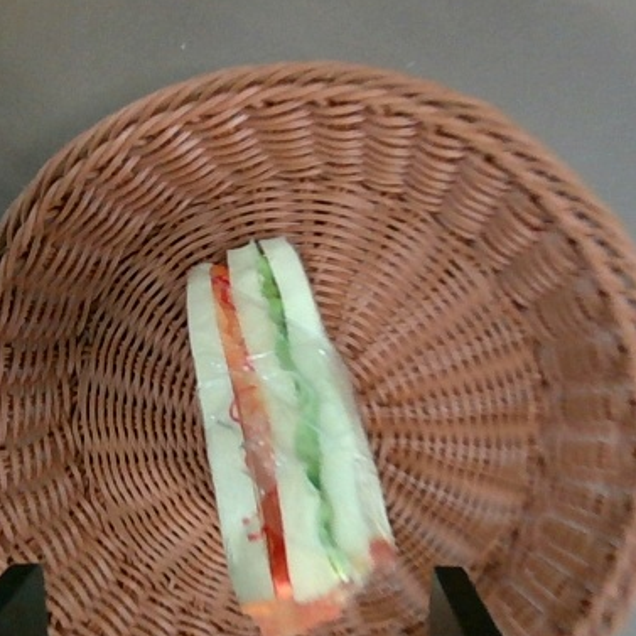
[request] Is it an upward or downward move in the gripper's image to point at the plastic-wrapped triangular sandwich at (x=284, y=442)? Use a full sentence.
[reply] In my own camera frame, to point at the plastic-wrapped triangular sandwich at (x=284, y=442) I have to go up.
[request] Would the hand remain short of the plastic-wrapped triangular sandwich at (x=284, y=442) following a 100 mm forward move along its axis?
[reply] no
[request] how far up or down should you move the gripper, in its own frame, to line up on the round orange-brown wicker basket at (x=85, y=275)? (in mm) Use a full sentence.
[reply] To line the gripper up with the round orange-brown wicker basket at (x=85, y=275) in its own frame, it must move 70 mm up.
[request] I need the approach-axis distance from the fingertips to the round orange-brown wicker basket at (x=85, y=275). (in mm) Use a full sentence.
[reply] For the fingertips to be even with the round orange-brown wicker basket at (x=85, y=275), the arm must advance 144 mm.
